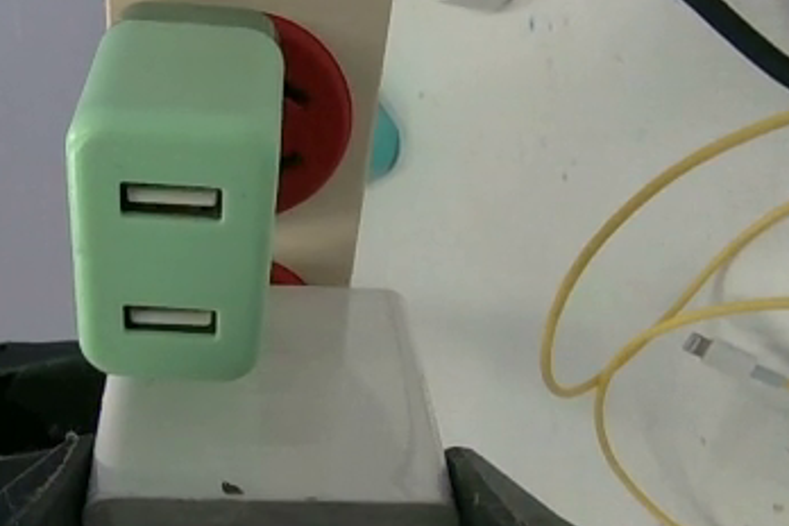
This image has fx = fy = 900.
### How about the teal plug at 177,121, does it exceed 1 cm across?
yes

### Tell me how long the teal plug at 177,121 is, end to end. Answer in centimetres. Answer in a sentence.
It's 5.7 cm long.

